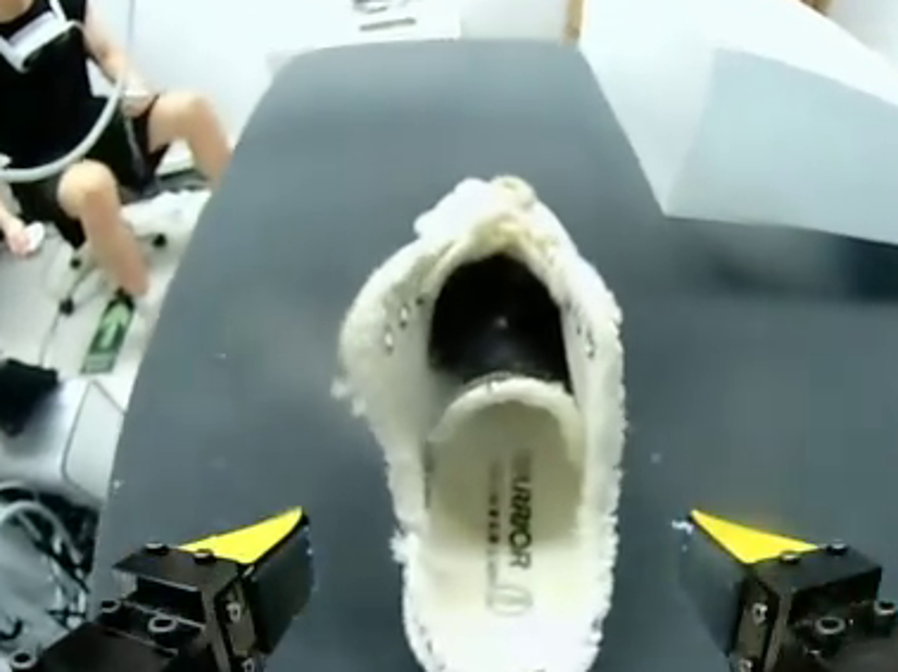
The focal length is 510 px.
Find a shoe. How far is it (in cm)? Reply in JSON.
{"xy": [483, 336], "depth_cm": 19.3}
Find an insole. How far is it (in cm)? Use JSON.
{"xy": [504, 566], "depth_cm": 18.1}
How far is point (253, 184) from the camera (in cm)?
36.5
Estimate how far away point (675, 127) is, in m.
0.326
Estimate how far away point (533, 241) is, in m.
0.204
